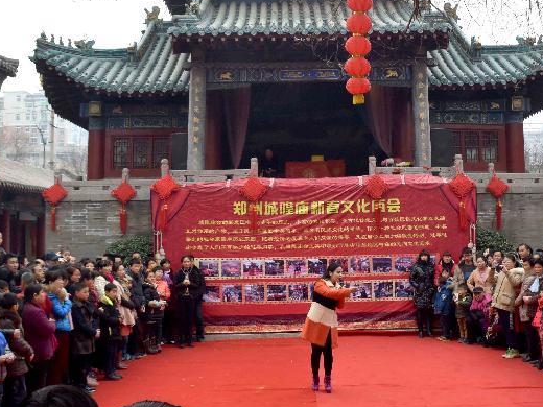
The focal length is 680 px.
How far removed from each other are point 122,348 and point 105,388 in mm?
1573

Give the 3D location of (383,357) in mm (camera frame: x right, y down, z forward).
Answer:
(1567, 2144, 9424)

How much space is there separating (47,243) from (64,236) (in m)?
0.40

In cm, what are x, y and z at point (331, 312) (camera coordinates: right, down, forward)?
(66, 118, 738)

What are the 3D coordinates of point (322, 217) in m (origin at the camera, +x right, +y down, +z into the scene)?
(0.90, 0.25, 11.95)

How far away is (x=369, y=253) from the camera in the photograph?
38.8 ft

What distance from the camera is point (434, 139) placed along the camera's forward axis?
16.0 m

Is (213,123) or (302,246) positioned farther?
(213,123)

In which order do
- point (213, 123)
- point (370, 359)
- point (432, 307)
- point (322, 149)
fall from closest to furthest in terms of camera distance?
point (370, 359), point (432, 307), point (213, 123), point (322, 149)

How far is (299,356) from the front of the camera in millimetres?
9776

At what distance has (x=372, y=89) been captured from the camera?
15028 millimetres

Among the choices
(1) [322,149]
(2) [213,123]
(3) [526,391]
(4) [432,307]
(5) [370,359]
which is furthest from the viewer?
(1) [322,149]

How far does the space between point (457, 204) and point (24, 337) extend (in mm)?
7852

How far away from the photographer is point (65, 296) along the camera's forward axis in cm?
728

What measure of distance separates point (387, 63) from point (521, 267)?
632 cm

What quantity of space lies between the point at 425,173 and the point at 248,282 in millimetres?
3976

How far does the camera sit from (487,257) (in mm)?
10657

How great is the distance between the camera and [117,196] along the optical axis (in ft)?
43.0

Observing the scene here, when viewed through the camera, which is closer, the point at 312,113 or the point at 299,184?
the point at 299,184

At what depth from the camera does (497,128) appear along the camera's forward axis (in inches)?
651

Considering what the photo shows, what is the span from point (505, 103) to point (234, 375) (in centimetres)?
1123

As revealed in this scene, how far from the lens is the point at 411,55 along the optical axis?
14162 millimetres

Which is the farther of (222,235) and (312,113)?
(312,113)
